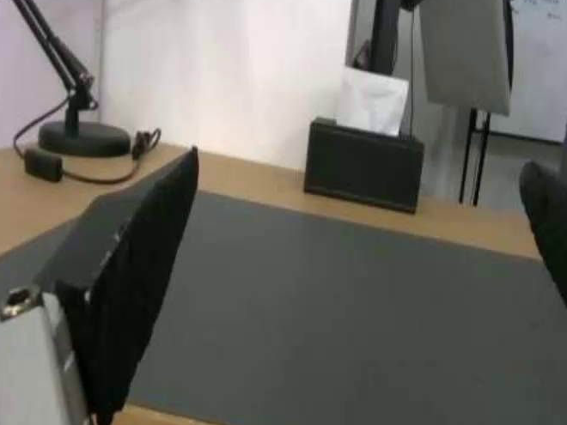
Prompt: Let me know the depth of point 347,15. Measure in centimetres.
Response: 81.5 cm

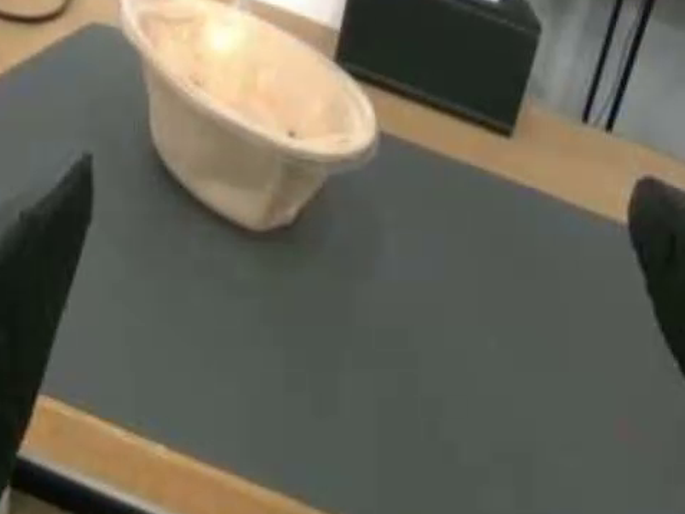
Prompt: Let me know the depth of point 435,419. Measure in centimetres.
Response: 35.5 cm

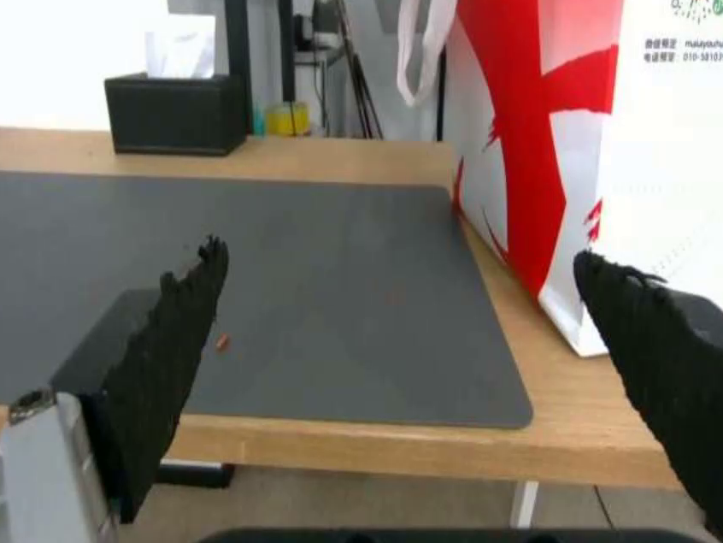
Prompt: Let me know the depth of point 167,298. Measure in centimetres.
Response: 8.9 cm

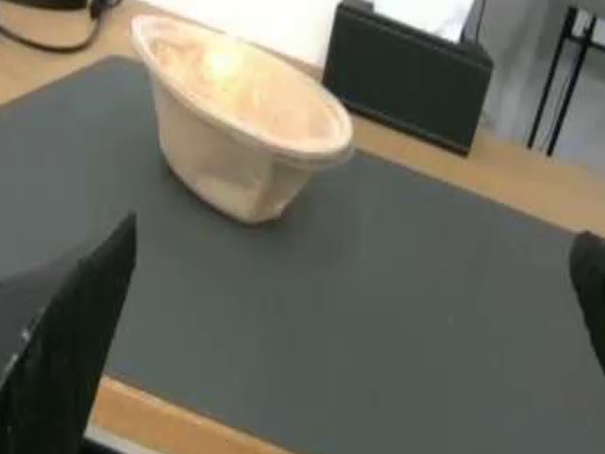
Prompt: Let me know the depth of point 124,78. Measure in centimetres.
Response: 57.0 cm

